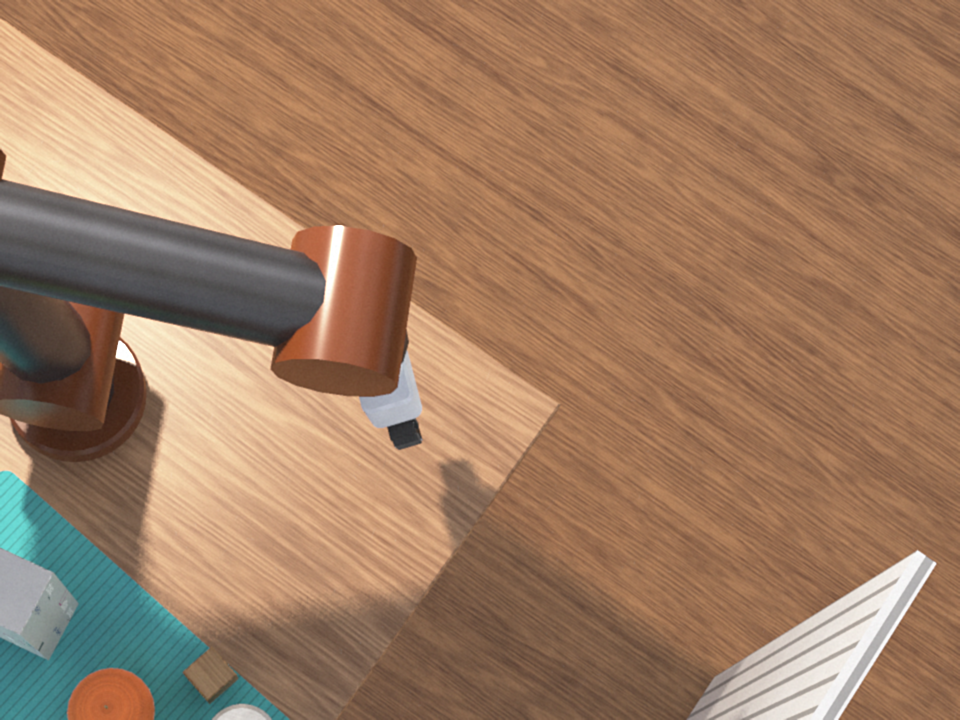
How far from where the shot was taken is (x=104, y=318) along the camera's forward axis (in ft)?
5.897

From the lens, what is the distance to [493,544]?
2.678m

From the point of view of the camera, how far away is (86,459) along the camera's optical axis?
192.5 centimetres

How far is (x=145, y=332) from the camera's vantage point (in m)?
1.976

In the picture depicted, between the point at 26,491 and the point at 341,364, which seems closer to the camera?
the point at 341,364

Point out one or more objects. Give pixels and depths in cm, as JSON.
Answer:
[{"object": "cube", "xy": [210, 675], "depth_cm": 185.0}]

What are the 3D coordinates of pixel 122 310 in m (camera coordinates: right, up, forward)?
(-0.278, 0.039, 1.520)

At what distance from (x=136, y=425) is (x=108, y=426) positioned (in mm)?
35

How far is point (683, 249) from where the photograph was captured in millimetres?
2816

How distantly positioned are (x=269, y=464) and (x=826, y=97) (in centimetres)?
129.3

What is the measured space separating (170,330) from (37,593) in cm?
35.9

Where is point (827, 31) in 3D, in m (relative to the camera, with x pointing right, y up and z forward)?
(0.521, 0.493, 2.928)

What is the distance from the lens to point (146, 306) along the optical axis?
1.515m

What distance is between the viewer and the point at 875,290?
2.820 meters

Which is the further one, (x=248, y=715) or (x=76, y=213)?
(x=248, y=715)

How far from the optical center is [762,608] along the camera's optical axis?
2681 millimetres

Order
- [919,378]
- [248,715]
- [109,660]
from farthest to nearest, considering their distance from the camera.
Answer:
1. [919,378]
2. [109,660]
3. [248,715]

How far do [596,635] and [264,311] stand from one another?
4.042 feet
